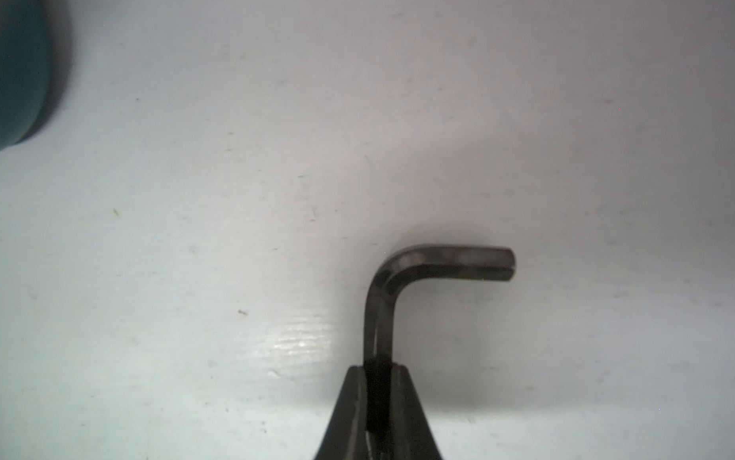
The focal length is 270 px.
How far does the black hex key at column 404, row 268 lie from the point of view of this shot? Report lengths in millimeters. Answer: 87 mm.
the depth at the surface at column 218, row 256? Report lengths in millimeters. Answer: 103 mm.
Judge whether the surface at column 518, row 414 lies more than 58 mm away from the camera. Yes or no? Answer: Yes.
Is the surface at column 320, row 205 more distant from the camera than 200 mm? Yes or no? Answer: No.
